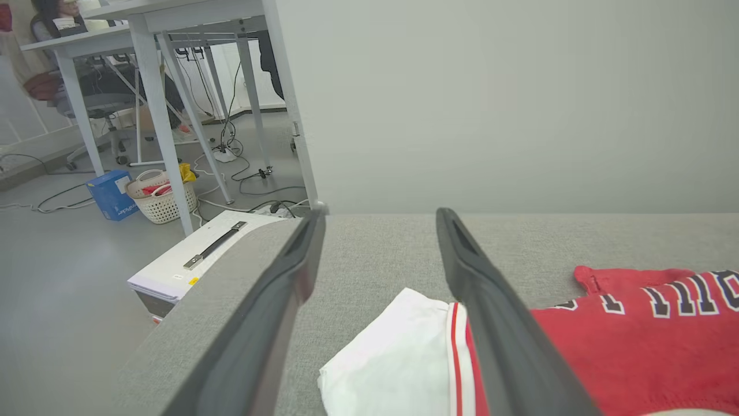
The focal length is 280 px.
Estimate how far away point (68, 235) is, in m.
1.288
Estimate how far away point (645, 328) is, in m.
0.201
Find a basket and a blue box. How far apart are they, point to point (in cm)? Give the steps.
Basket: at (157, 205), depth ≈ 120.1 cm
Blue box: at (106, 186), depth ≈ 124.7 cm
Difference across the image ≈ 29.9 cm
Depth difference = 124.7 − 120.1 = 4.6 cm
Straight-line distance = √(difference across the image² + depth difference²) = √(29.9² + 4.6²) = 30.3 cm
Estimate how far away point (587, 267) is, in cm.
28.6
